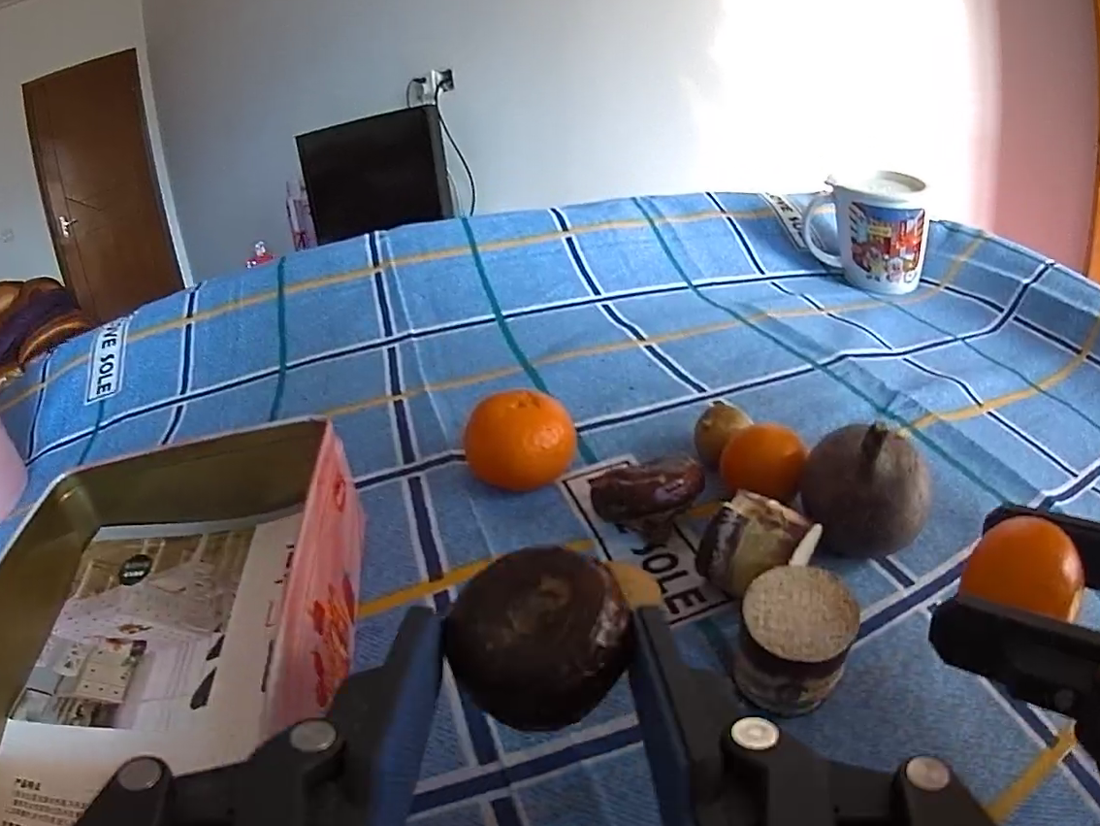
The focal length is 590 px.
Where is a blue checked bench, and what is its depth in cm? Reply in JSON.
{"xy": [745, 276], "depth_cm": 45.5}
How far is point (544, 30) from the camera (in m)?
1.211
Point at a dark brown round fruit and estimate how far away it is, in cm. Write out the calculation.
Pixel: (541, 635)
Opposite edges: (466, 693), (617, 579)
Size in pixels = √((617 − 466)² + (693 − 579)²) = 189 px
Actual size ≈ 3.8 cm
Depth = focal length × actual size / size in pixels = 590 × 3.8 / 189 = 11.9 cm
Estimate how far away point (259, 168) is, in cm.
240.8
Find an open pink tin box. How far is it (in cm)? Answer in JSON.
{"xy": [318, 586], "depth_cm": 16.5}
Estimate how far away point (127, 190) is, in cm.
308.6
